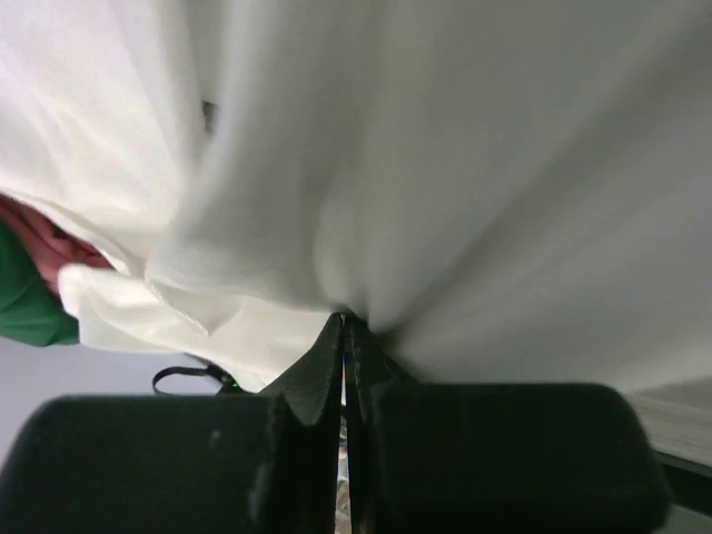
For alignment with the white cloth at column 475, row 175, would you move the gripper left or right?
Looks like right.
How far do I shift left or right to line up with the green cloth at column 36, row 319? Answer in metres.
0.207 metres left.
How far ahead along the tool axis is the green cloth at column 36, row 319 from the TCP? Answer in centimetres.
About 7.6 centimetres, forward only.
